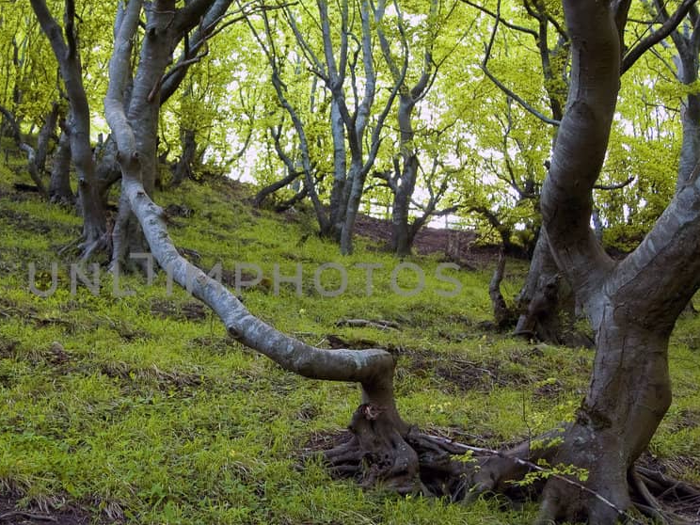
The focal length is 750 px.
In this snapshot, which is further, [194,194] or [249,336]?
[194,194]

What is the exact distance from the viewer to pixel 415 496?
4.45m

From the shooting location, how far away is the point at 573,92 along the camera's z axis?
169 inches

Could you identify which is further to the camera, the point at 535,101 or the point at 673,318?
the point at 535,101

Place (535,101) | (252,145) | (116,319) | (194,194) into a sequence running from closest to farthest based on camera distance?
1. (116,319)
2. (535,101)
3. (194,194)
4. (252,145)

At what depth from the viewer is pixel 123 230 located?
10.0 meters

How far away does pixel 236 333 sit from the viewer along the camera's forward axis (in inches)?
166

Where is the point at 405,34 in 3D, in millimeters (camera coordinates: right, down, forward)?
(1046, -4695, 15871)

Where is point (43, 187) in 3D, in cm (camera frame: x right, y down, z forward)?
(-684, -167, 1593)

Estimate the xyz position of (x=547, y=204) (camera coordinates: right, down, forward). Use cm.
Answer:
(110, -33, 453)

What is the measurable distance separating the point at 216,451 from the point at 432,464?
134 cm

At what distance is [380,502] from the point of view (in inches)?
170

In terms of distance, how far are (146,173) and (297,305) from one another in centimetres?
315

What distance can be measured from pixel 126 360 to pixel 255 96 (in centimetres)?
1808

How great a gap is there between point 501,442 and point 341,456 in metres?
1.36

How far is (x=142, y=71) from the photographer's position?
9056 millimetres

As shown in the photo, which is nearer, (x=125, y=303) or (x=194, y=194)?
(x=125, y=303)

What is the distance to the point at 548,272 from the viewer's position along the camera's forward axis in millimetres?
10795

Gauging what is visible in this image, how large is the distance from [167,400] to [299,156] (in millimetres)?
17455

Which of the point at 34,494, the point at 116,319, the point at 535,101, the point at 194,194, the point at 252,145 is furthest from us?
the point at 252,145

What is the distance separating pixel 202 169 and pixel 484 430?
20103 millimetres

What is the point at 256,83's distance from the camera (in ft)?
77.1

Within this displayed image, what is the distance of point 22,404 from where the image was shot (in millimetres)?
4884
